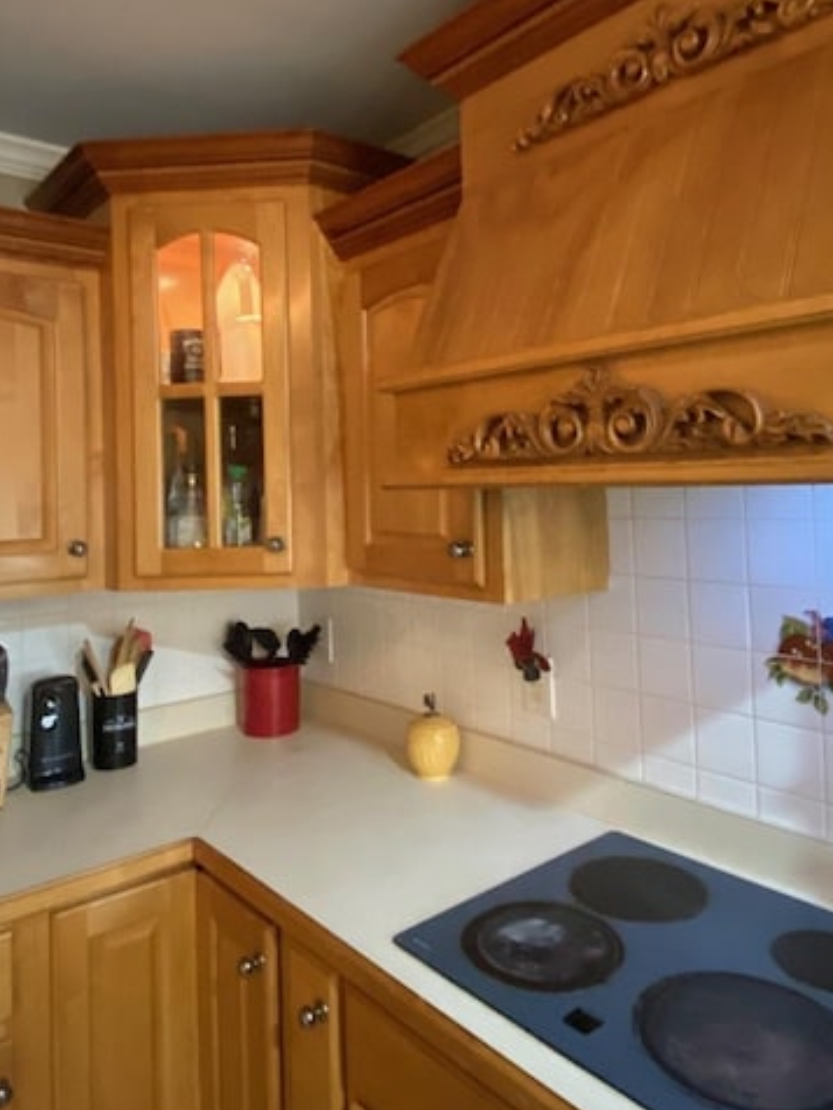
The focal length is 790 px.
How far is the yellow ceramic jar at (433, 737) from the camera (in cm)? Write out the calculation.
Edges: (432, 693), (432, 782)
Real span ~ 18.8 cm
Span in pixels = 782 - 693 = 89 px
Distance = focal length * real span / span in pixels = 790 * 18.8 / 89 = 166.9 cm
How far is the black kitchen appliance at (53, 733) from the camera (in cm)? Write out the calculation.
Edges: (54, 675), (53, 790)
Real span ~ 24.4 cm
Span in pixels = sqrt((54 - 53)**2 + (790 - 675)**2) = 115 px
Distance = focal length * real span / span in pixels = 790 * 24.4 / 115 = 167.6 cm
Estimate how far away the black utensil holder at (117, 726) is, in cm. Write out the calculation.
Edges: (112, 693), (112, 772)
Real span ~ 17.8 cm
Span in pixels = 772 - 693 = 79 px
Distance = focal length * real span / span in pixels = 790 * 17.8 / 79 = 178.0 cm
